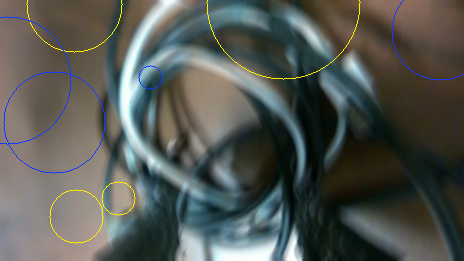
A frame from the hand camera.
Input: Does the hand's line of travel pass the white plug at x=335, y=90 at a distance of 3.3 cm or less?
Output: No
